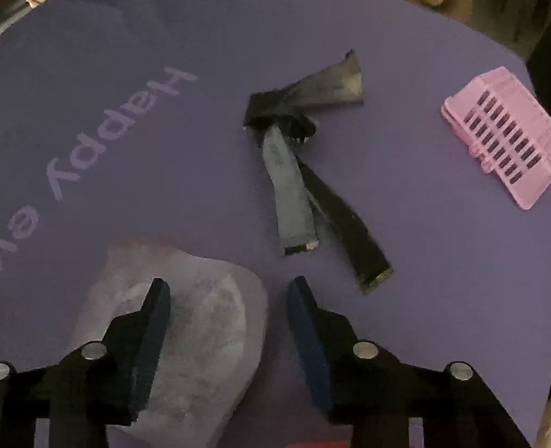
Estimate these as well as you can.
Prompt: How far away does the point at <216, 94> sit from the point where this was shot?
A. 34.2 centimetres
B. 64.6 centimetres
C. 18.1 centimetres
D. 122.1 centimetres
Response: C

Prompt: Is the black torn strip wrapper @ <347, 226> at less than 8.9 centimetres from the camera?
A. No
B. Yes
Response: A

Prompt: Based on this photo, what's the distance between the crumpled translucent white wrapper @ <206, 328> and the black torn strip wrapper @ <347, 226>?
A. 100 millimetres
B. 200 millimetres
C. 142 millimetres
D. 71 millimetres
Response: D

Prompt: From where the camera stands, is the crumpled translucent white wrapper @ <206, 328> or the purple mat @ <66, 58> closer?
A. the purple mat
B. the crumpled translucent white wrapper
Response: B

